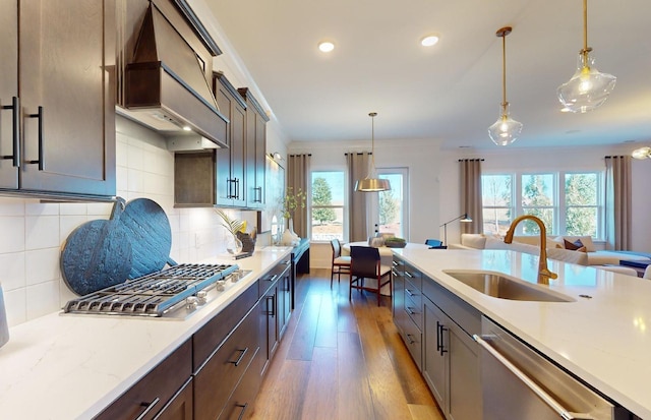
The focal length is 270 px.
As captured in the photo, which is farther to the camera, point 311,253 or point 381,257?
point 311,253

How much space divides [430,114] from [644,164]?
19.8ft

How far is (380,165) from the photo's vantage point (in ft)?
19.6

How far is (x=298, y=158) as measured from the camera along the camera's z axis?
233 inches

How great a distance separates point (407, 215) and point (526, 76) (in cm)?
337

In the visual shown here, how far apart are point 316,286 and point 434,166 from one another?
3.65 meters

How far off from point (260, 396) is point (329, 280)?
10.4 feet

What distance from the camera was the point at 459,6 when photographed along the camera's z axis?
2006mm

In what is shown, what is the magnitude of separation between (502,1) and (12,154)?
9.33 feet

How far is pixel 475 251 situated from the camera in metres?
2.69

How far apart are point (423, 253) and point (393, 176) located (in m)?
3.78

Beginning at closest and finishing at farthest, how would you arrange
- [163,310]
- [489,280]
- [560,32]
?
[163,310] → [489,280] → [560,32]

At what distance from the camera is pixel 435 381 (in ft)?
5.62

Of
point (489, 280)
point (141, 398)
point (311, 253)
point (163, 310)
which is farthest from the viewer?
point (311, 253)

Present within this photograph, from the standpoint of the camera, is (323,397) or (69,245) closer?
(69,245)

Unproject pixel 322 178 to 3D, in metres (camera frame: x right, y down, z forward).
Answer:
(-0.06, -0.72, 6.08)

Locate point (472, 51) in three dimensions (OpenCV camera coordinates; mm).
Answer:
(1429, -1543, 2582)

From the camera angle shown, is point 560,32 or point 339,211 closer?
point 560,32

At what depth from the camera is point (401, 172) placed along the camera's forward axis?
6016 millimetres

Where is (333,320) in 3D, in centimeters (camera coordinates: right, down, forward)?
(9, 130, 311)

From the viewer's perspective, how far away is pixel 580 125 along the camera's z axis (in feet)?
15.9

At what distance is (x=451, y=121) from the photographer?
4.66m

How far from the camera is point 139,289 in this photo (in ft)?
4.03
